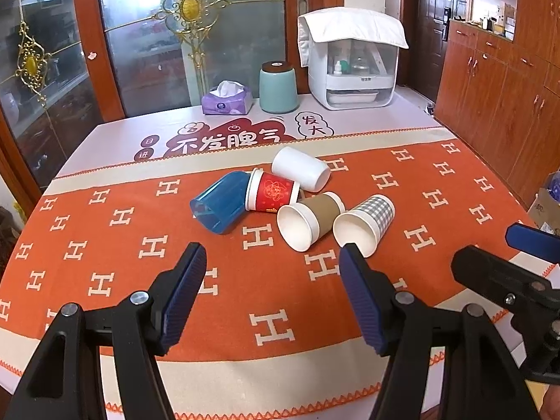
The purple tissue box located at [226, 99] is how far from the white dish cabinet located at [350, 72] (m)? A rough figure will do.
The real-world distance between the white dish cabinet located at [350, 72] and the purple tissue box located at [226, 99] is approximately 0.37 m.
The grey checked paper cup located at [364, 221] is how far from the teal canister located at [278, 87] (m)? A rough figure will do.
The real-world distance between the teal canister located at [278, 87] and the grey checked paper cup located at [364, 221] is approximately 0.48 m.
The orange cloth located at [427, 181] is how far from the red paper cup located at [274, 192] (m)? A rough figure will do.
The real-world distance between the red paper cup located at [274, 192] and the orange cloth located at [427, 181] is approximately 0.33 m.
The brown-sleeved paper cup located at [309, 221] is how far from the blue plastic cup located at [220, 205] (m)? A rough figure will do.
The real-world distance between the blue plastic cup located at [220, 205] and the brown-sleeved paper cup located at [309, 221] is approximately 0.14 m.
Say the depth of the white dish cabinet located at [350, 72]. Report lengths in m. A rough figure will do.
The distance between the lens and the white dish cabinet located at [350, 72] is 0.67 m.
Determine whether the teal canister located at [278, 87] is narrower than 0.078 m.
no
